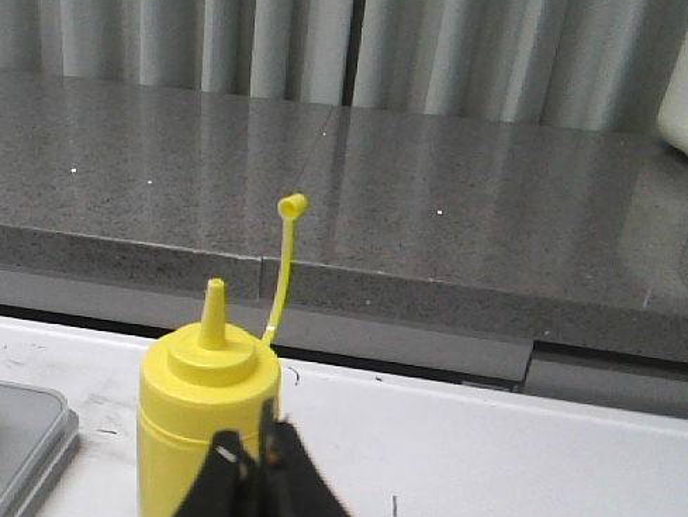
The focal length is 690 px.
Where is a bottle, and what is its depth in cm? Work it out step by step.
Position in the image: (211, 376)
Endpoints: (143, 361), (279, 381)
Size in the image = √((279 - 143)² + (381 - 361)²) = 137 px
Physical size ≈ 5.9 cm
Distance = focal length × physical size / size in the image = 690 × 5.9 / 137 = 29.7 cm
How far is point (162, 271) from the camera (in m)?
0.58
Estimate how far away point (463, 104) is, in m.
1.07
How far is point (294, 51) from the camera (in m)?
1.09
